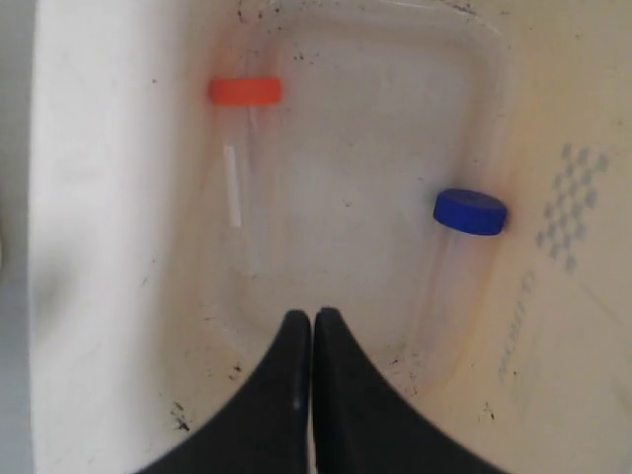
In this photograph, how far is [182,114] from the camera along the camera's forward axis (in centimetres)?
22.4

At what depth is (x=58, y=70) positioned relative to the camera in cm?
14.5

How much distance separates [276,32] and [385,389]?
0.692 feet

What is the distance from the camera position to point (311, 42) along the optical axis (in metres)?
0.25

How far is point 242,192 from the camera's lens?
0.27m

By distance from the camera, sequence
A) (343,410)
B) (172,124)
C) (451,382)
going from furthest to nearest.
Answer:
(451,382), (172,124), (343,410)

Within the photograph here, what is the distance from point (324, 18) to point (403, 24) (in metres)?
0.04

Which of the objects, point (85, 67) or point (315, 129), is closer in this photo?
point (85, 67)

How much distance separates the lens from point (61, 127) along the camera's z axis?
15.2cm

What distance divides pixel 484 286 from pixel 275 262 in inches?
4.58

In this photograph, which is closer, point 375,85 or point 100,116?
point 100,116

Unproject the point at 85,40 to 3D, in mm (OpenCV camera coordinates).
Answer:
(-71, -54, 151)

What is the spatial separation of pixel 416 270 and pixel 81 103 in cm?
18.8

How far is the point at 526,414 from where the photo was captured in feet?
0.68

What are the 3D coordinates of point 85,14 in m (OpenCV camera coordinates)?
(-0.069, -0.061, 0.148)

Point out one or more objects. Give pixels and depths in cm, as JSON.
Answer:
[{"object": "blue-capped tube", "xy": [471, 209], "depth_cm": 23.5}, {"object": "orange-capped tube", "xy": [245, 91], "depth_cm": 23.3}]

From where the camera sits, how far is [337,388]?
0.08 metres

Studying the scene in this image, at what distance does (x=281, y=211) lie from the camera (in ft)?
0.90
